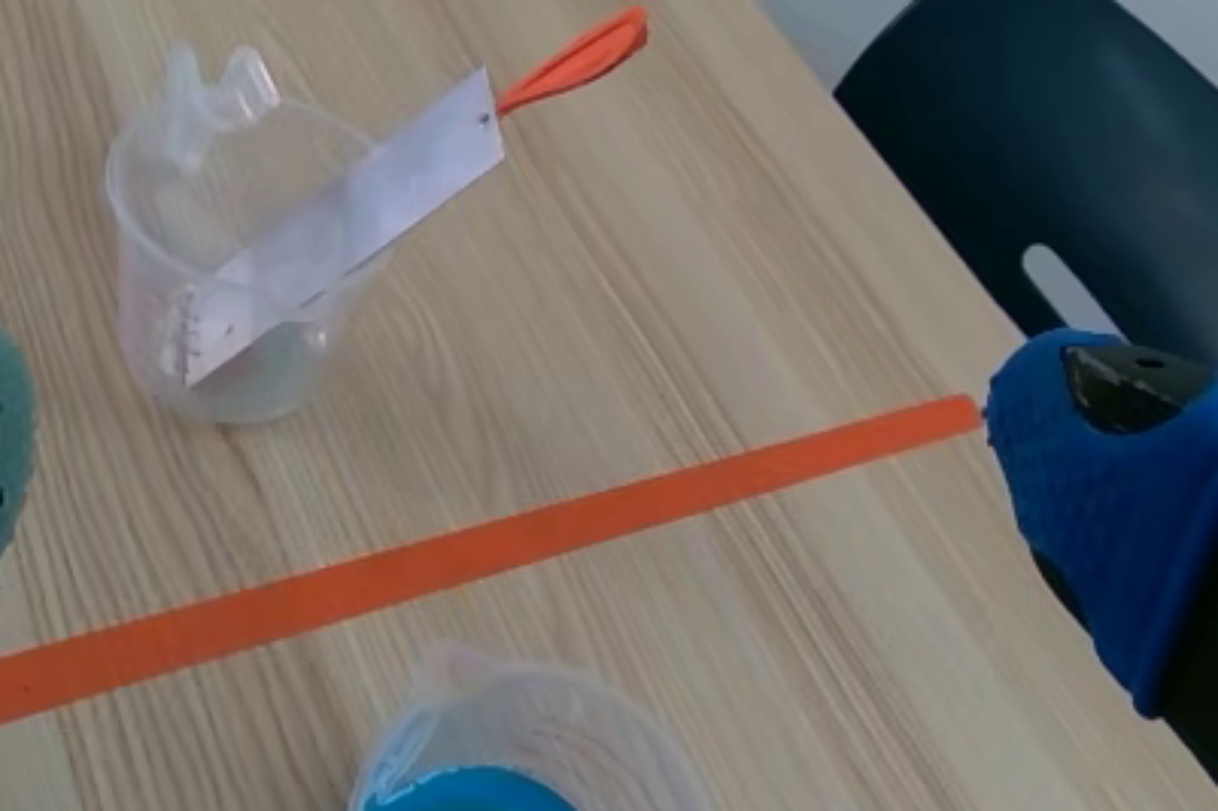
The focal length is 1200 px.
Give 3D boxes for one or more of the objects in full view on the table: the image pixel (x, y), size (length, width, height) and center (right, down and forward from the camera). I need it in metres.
1. clear plastic measuring cup: [192, 180]; [0.111, 0.081, 0.087]; [-0.132, -0.051, 0.412] m

